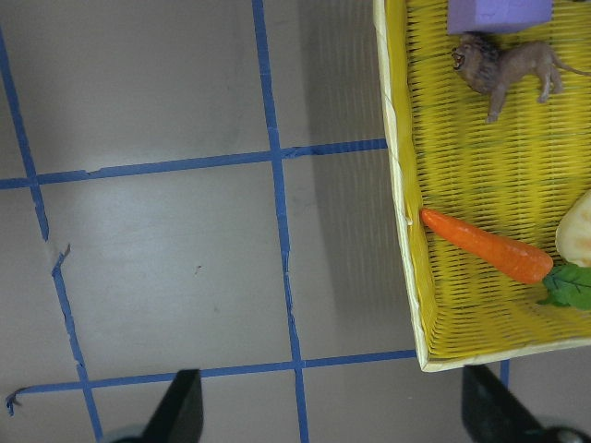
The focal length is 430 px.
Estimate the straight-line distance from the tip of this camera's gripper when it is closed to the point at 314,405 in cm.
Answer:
37.1

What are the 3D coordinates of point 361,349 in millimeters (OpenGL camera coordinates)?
(72, -141, -479)

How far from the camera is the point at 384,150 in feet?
1.385

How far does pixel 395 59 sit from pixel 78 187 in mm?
326

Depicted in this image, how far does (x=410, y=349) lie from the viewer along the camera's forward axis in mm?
480

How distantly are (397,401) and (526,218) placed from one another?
251 millimetres

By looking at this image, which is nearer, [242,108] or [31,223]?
[242,108]

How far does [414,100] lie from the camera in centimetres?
40.3

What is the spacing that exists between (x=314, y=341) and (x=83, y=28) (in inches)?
15.21

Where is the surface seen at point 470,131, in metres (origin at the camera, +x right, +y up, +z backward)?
(0.167, 0.088, -0.412)

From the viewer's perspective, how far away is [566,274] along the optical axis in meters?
0.420

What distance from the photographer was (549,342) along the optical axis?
1.318ft

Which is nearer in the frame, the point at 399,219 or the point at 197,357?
the point at 399,219

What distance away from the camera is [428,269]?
0.428m

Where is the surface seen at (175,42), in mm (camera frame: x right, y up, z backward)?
(-111, 166, -395)

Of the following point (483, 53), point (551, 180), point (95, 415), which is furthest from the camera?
point (95, 415)

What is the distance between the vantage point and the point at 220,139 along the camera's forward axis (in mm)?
418

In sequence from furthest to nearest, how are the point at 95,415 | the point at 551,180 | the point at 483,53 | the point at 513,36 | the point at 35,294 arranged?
the point at 95,415, the point at 35,294, the point at 551,180, the point at 513,36, the point at 483,53

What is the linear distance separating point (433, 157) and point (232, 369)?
0.316 metres

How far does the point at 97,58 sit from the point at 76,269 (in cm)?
21.4

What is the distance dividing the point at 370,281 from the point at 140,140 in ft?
0.900

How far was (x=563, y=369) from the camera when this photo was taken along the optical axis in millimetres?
490

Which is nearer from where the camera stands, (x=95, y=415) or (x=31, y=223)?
(x=31, y=223)

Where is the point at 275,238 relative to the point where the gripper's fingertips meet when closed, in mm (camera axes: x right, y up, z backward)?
(-34, 42, -284)

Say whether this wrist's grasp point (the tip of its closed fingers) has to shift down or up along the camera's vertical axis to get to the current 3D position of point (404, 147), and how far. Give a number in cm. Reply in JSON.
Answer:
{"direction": "up", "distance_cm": 12.4}

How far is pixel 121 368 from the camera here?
0.483 m

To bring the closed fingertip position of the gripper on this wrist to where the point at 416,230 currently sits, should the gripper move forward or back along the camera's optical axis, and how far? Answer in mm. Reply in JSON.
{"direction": "forward", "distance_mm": 234}
